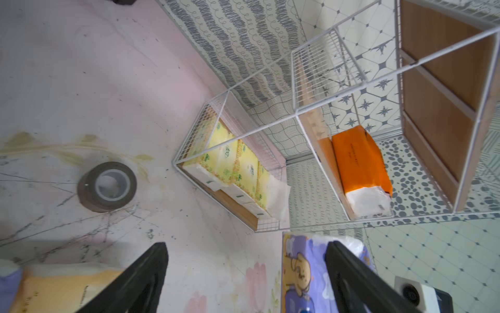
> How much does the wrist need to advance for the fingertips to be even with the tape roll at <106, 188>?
approximately 11.1 centimetres
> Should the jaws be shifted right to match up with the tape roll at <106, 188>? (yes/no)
no
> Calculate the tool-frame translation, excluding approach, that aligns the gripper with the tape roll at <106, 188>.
left by 17.2 centimetres, down by 4.6 centimetres
